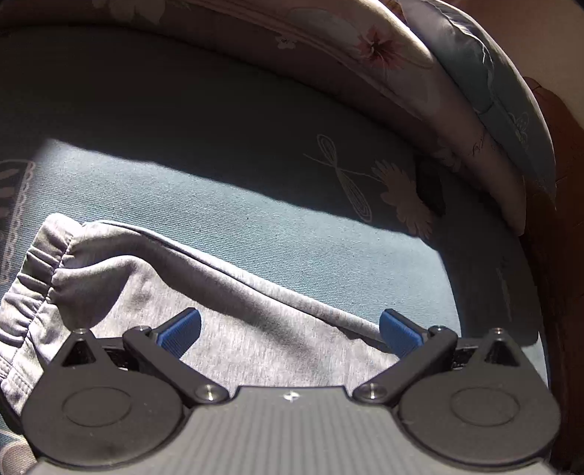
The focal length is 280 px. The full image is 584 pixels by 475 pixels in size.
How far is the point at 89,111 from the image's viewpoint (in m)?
0.174

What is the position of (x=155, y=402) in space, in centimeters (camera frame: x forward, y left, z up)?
(5.0, 3.2, -3.8)

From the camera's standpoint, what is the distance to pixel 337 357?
18.8 centimetres

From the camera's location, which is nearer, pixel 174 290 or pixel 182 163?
pixel 174 290

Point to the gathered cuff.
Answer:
(38, 288)

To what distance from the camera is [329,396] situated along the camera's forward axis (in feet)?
0.190

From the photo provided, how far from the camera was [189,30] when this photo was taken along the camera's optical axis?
280 millimetres

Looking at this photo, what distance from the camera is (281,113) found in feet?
0.974

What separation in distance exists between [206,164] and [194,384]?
18.3cm

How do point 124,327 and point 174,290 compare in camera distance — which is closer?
point 124,327

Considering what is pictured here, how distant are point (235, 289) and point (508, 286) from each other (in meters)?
0.577

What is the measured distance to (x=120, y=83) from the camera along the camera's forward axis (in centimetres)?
20.4

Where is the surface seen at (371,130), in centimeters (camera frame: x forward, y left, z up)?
(39.6, -12.4, 16.8)

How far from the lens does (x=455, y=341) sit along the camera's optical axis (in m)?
0.080

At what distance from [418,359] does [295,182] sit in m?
0.203

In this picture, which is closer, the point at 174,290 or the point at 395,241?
the point at 174,290

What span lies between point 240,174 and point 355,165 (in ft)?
0.517

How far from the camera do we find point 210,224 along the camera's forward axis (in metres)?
0.187
